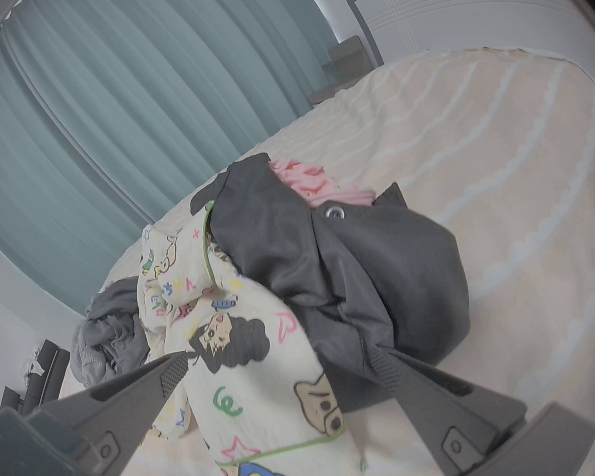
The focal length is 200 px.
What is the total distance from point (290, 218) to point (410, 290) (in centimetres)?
7.9

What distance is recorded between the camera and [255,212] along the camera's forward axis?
13.9 cm

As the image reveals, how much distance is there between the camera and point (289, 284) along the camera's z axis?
0.118 metres

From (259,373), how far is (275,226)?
92 millimetres

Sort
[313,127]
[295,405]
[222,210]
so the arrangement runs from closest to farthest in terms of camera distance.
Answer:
1. [295,405]
2. [222,210]
3. [313,127]

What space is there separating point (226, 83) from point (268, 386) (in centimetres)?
130.8

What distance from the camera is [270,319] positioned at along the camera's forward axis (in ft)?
0.375

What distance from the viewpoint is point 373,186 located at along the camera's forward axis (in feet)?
0.819

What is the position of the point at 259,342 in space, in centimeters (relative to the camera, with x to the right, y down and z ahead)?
(-2.3, 6.5, 11.1)

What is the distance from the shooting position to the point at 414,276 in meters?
0.091

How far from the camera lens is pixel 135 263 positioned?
0.634 meters

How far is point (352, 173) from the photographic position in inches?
11.72

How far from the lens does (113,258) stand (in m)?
1.178

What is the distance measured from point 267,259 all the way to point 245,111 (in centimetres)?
120.5

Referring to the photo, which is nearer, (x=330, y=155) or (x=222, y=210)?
(x=222, y=210)

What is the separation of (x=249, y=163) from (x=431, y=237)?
0.654ft

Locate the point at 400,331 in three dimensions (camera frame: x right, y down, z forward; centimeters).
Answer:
(5.4, 4.6, 8.9)

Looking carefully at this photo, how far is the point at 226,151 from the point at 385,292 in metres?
1.250

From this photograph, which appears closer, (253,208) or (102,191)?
(253,208)

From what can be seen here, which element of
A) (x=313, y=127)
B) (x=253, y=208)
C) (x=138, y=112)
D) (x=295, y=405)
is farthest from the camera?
(x=138, y=112)

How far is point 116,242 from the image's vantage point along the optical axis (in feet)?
3.688

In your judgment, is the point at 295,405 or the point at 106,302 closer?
the point at 295,405

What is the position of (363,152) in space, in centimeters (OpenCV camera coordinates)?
(11.6, -14.9, 32.6)
